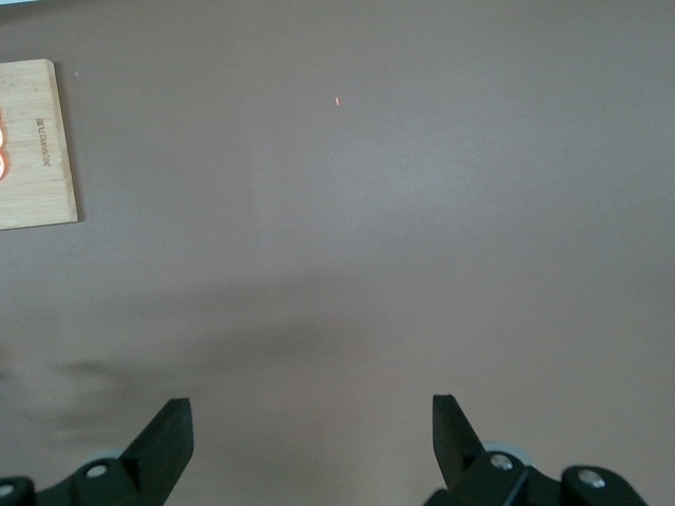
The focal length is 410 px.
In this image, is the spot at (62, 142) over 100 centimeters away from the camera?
No.
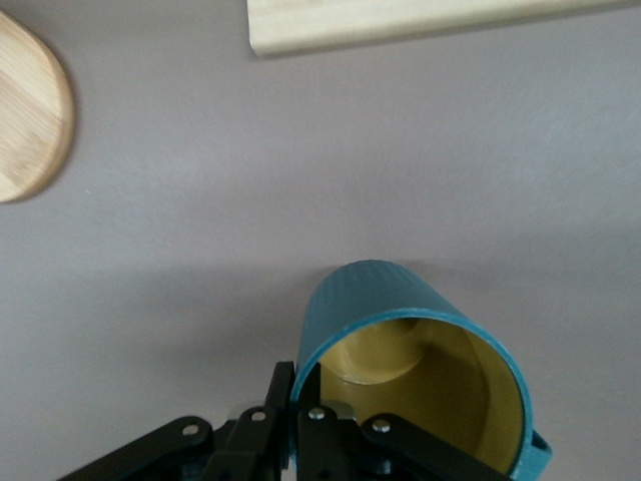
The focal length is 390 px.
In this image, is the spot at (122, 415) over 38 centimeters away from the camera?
No.
